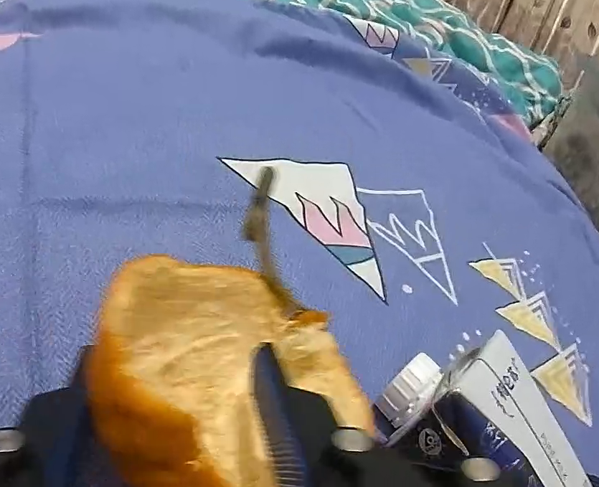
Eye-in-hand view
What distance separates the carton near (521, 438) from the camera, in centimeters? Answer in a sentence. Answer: Measured from the camera, the carton near (521, 438) is 12.0 cm away.
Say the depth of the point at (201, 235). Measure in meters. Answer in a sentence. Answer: The distance between the lens and the point at (201, 235) is 0.187 m.
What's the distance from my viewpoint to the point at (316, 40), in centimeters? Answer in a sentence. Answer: Looking through the camera, the point at (316, 40) is about 41.4 cm away.
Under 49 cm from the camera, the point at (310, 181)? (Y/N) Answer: Y
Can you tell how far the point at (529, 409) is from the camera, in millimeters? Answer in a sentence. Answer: The camera is separated from the point at (529, 409) by 130 mm.
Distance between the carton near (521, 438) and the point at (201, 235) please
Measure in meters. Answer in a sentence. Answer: The distance separating the carton near (521, 438) and the point at (201, 235) is roughly 0.150 m.
